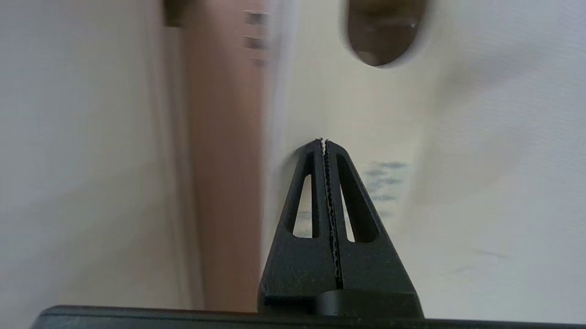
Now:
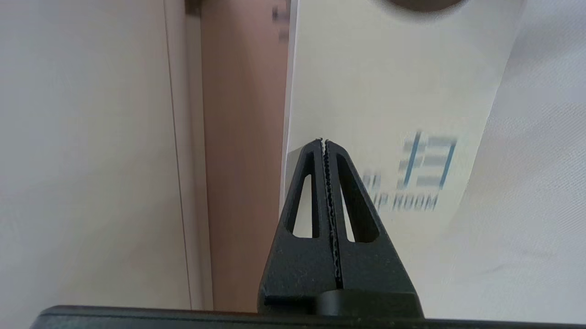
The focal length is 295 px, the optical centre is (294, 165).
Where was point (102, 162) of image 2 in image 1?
[87, 170]
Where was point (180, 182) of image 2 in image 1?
[167, 184]
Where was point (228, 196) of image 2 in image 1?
[215, 196]
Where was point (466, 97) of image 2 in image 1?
[421, 118]
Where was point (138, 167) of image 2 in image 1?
[124, 173]
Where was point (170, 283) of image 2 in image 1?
[162, 283]
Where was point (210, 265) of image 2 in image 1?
[200, 263]
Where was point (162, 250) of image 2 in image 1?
[152, 252]
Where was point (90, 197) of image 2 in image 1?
[77, 205]
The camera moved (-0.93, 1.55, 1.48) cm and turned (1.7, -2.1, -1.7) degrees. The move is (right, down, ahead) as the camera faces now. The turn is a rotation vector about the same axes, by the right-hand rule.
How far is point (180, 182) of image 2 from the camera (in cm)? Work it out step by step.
Same point in image 1: (167, 184)
Lens distortion: small
Corrected for the turn = (167, 184) rotated by (-1.7, 2.1, 1.7) degrees = (179, 189)
Disparity in y = 189 − 182 = 7 px, too small to triangulate
Estimated depth ≈ 56.4 cm
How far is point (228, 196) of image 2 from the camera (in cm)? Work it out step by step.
Same point in image 1: (215, 196)
Lens distortion: small
Corrected for the turn = (215, 196) rotated by (-1.7, 2.1, 1.7) degrees = (225, 202)
Disparity in y = 202 − 196 = 6 px, too small to triangulate
Estimated depth ≈ 64.2 cm
